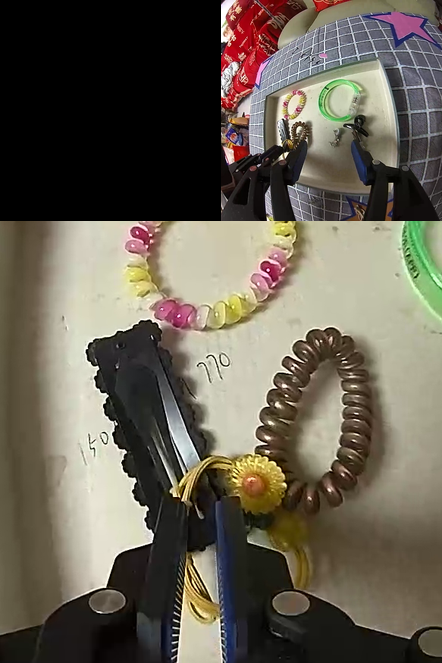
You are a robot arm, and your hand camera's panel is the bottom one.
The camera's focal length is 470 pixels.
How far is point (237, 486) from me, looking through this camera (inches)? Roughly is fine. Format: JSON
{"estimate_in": 6}
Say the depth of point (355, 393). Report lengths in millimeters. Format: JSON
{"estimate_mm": 157}
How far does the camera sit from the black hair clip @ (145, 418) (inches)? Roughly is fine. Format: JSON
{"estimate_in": 6}
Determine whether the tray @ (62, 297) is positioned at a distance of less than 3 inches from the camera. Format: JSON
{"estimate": false}
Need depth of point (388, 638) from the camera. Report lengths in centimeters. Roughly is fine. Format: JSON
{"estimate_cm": 8}
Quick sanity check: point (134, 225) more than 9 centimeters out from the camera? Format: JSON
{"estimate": true}
